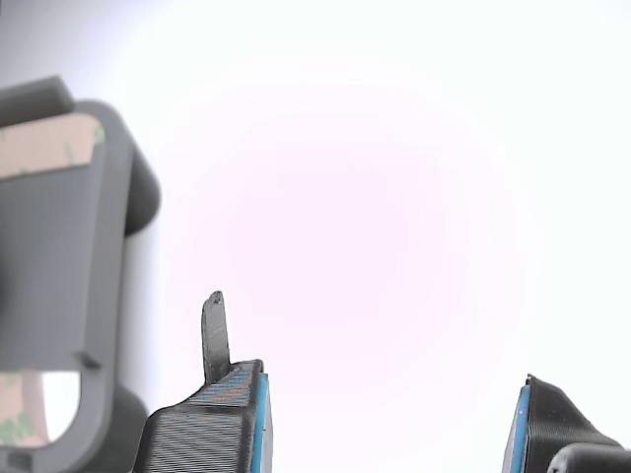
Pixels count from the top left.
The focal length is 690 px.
I'd like the distance from the camera to the grey fixture located at (59, 266).
26.0 cm.
In three-dimensional space, how far apart are the beige tape strip located at (44, 145) and the grey fixture located at (59, 266)?
5.7 cm.
What's the camera depth reading for pixel (43, 374)?
24.1 cm.
Does pixel (366, 186) lie farther from the camera than pixel (36, 349)?
Yes.
Can you tell how far the beige tape strip located at (44, 145) is from the camera?
27.3 cm.
Give an estimate of the distance between pixel (161, 122) and pixel (36, 349).
13.9 cm.
the depth at pixel (528, 149)?
30.4 cm.
